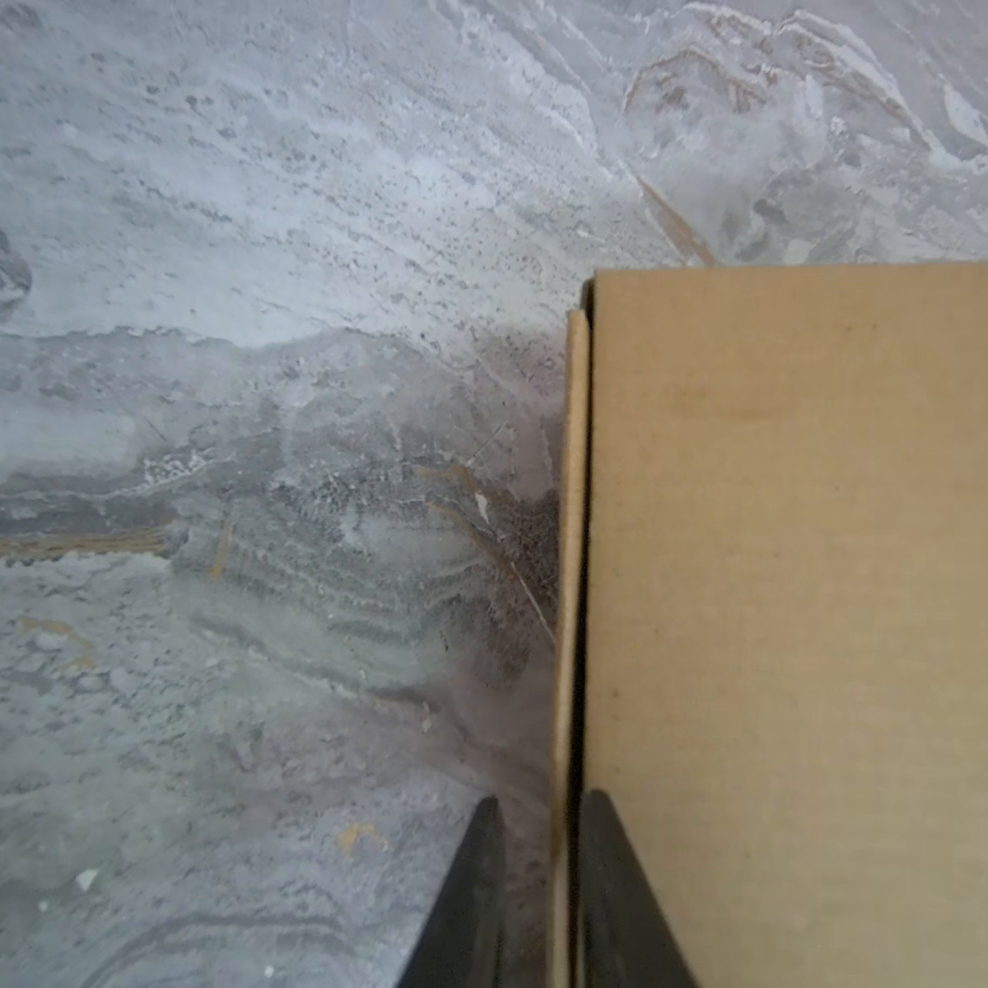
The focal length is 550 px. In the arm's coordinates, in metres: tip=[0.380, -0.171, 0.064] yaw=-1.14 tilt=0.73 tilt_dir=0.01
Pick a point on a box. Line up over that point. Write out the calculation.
Box: pixel (945, 499)
Where the gripper would land: (466, 761)
Error right in the image: about 0.067 m
Error up in the image: about 0.052 m
Image right, in the arm's axes = (cos(yaw), sin(yaw)) = (cos(-1.14), sin(-1.14)) = (0.418, -0.909)
Image up, in the arm's axes = (-sin(yaw), cos(yaw)) = (0.909, 0.418)
Move = error right * image right + error up * image up = 0.067 * (0.418, -0.909) + 0.052 * (0.909, 0.418) = (0.075, -0.039) m
Goal = tip + move = (0.380, -0.171) + (0.075, -0.039) = (0.455, -0.210) m
Distance to move = sqrt(0.075^2 + (-0.039)^2) = 0.085 m
Lined up already (within 0.02 m)? 0.085 >= 0.02, so no
